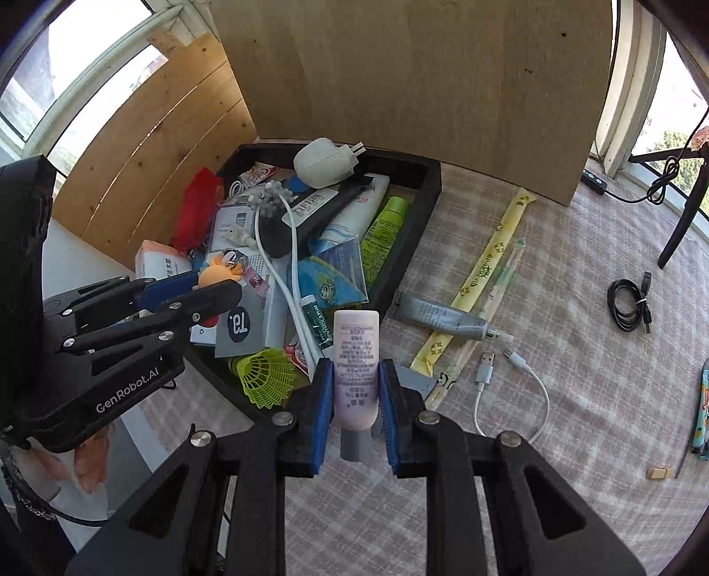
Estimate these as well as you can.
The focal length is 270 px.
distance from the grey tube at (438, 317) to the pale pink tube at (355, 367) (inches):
5.9
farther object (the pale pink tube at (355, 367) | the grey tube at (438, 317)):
grey tube
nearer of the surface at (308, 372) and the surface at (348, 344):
surface at (348, 344)
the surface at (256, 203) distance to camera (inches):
11.5
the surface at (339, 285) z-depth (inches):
9.8
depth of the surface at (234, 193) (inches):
15.8
